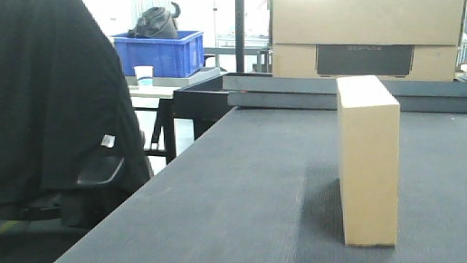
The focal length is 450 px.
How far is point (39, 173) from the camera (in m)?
1.049
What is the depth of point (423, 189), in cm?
63.1
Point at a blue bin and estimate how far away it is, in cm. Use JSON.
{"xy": [175, 58], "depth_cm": 183.5}
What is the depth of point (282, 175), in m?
0.685
